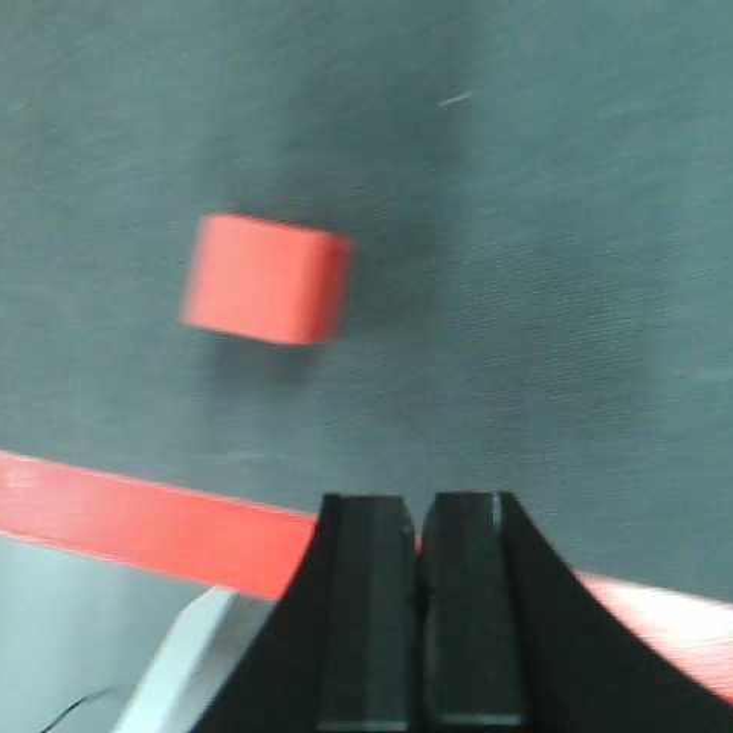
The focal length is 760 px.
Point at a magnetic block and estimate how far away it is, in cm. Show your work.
Pixel: (266, 281)
Endpoints: (256, 338), (278, 223)
Span in pixels = √((278 − 256)² + (338 − 223)²) = 117 px
Real span ≈ 3.5 cm
Depth = focal length × real span / span in pixels = 760 × 3.5 / 117 = 22.7 cm
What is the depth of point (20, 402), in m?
0.274
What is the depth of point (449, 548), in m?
0.101
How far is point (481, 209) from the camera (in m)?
0.247
